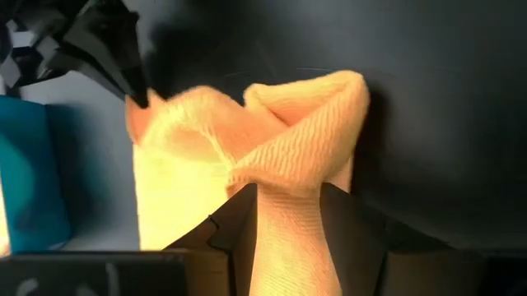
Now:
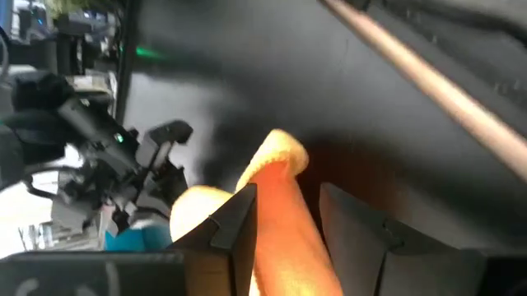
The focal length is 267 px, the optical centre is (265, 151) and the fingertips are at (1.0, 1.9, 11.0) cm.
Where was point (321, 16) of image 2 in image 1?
out of view
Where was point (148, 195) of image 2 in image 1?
[85, 29]
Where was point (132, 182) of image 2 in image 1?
[59, 6]
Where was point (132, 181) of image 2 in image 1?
[58, 3]
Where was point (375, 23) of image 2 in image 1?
out of view
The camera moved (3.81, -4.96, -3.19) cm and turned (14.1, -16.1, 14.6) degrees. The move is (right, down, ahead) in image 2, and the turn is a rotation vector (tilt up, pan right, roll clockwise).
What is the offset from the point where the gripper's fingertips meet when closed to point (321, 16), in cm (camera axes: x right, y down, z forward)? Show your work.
Same point in image 1: out of view, so can't triangulate
Estimated depth ≈ 14.2 cm
Right of the camera = (x − centre x) × depth ÷ focal length = (321 − 265) × 14.2 ÷ 267 = 3.0 cm
Down from the camera = (y − centre y) × depth ÷ focal length = (16 − 151) × 14.2 ÷ 267 = -7.2 cm
Offset = (right, down, depth) − fingertips = (3.0, -7.2, 14.2) − (1.0, 1.9, 11.0) = (2.0, -9.1, 3.2) cm
Between the fingers? no
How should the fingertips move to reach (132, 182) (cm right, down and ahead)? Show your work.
Same point in image 1: (59, 6)
Lens distortion: small
With the camera's turn undone = (59, 6) rotated by (-14.1, 16.1, -14.6) degrees = (153, 132)
Shift in y = 132 − 182 = -50 px
Pixels from centre = 132 − 151 = -19 px
Depth = (focal length × move down − pixels from centre × move ahead) ÷ shift = (267 × (-4.96) − (-19) × (-3.19)) ÷ (-50) = (-1324.32 − 60.61) ÷ (-50) = -1384.93 ÷ (-50) = 27.7 cm
Right of the camera = (x − centre x) × depth ÷ focal length = (132 − 265) × 27.7 ÷ 267 = -13.8 cm
Down from the camera = (y − centre y) × depth ÷ focal length = (182 − 151) × 27.7 ÷ 267 = 3.2 cm
Offset = (right, down, depth) − fingertips = (-13.8, 3.2, 27.7) − (1.0, 1.9, 11.0) = (-14.8, 1.3, 16.7) cm
Between the fingers? no
